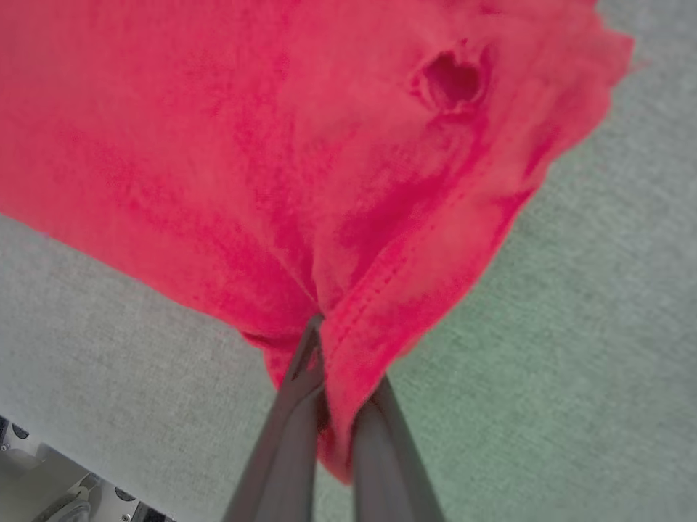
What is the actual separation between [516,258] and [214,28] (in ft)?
0.34

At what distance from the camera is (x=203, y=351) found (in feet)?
0.40

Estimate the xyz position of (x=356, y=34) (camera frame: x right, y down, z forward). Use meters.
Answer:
(0.002, -0.056, 0.088)

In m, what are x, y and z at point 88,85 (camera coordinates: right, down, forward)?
(-0.074, -0.050, 0.097)

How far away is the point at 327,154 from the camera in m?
0.10

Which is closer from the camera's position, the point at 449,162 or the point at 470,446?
the point at 449,162

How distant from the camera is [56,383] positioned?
133mm

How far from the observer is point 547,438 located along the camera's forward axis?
115 millimetres

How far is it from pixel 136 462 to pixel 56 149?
0.394 ft

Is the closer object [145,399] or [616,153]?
[616,153]

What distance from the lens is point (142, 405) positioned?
13.0 cm

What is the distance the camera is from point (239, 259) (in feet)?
0.34

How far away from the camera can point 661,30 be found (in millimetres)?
93

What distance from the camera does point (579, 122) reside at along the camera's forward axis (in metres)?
0.09

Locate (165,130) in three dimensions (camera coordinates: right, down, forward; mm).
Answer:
(-51, -37, 98)

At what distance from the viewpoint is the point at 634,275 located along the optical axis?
0.339ft

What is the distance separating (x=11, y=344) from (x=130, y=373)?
0.175ft

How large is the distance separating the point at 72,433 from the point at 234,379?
0.08 m

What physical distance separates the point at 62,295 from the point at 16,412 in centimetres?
6.7

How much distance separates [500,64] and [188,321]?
118 millimetres

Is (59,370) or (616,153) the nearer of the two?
(616,153)
